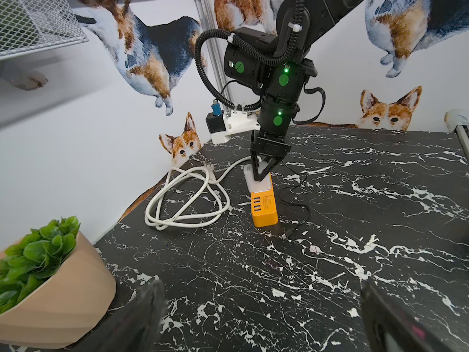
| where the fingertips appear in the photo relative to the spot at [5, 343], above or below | above |
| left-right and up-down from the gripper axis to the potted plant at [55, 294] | 25.6 cm left and 14.6 cm down |
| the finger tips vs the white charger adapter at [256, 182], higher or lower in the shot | lower |
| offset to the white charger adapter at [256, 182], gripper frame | 1.4 cm left, 10.8 cm down and 30.6 cm forward |
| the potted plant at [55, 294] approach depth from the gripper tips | 10.2 cm |
